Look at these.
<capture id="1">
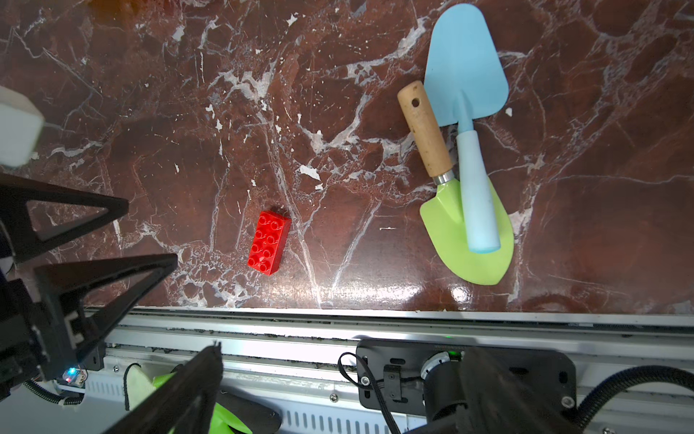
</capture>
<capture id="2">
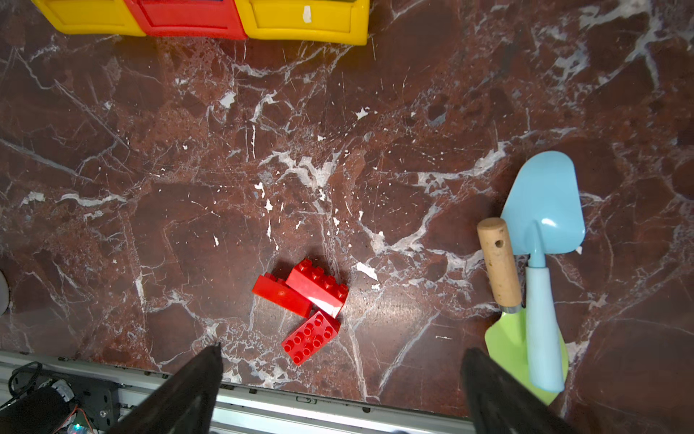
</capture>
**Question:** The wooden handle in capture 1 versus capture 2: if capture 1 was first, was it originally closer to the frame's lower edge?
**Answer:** no

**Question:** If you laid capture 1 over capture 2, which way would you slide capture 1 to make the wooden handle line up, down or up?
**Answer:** down

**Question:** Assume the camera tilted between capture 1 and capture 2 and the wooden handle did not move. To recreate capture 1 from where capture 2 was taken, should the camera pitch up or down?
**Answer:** down

